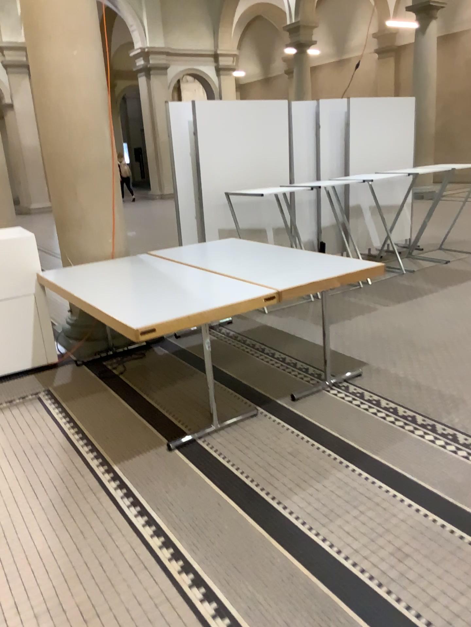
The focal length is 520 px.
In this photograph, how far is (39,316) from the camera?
3.80m

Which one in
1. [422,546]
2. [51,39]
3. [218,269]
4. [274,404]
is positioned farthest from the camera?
[51,39]

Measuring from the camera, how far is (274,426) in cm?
285

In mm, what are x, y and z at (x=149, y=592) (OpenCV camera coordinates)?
(-299, 1012, 1824)

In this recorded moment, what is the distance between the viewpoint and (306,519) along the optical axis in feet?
6.95

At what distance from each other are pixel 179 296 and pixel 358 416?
1.21 meters

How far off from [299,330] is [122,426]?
1.79 metres

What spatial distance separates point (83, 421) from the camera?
120 inches

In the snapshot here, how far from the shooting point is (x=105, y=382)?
11.7ft

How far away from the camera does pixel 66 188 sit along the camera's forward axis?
12.7 ft

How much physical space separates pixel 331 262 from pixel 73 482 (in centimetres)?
208

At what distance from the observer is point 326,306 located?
4.80 meters

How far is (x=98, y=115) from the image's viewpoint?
12.3 feet

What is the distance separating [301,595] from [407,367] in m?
2.03

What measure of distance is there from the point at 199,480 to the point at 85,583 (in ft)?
2.25

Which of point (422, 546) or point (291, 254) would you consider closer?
point (422, 546)

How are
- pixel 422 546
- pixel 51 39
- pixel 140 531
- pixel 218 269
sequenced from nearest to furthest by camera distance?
pixel 422 546 < pixel 140 531 < pixel 218 269 < pixel 51 39

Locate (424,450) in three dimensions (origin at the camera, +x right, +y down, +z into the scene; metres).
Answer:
(0.93, 0.71, 2.53)

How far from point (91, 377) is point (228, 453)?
1.45 metres

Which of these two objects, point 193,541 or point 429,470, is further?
point 429,470

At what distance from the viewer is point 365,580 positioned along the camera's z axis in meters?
1.79

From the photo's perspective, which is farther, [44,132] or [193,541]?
[44,132]

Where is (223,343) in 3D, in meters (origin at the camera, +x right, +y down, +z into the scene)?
(-0.09, 0.29, 4.06)
